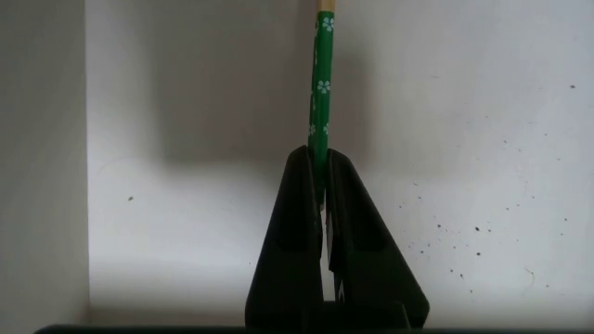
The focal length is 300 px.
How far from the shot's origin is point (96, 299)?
16.8cm

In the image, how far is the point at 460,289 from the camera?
185 mm

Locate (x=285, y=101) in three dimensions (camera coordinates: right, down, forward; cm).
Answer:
(-0.5, -2.9, 13.9)

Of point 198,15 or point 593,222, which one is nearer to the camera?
point 198,15

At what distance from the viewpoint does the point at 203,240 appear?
0.530 feet

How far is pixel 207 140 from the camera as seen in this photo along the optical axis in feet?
0.468

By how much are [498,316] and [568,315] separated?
0.153 ft

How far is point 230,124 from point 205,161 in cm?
2.2

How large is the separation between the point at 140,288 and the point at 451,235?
17.6 centimetres

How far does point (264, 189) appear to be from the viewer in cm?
15.3

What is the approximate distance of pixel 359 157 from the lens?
146 millimetres

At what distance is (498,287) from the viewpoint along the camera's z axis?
0.611 feet

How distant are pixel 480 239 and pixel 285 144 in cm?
12.4

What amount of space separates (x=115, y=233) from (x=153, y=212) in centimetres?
2.3

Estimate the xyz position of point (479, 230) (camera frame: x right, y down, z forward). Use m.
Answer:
(0.103, 0.036, 0.169)

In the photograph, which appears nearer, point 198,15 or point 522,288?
point 198,15

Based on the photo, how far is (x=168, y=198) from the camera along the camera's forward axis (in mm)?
151

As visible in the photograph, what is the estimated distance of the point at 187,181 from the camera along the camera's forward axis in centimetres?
14.9

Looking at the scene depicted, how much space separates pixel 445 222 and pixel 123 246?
172mm

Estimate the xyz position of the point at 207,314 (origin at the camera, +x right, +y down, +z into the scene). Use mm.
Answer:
(-52, 87, 178)
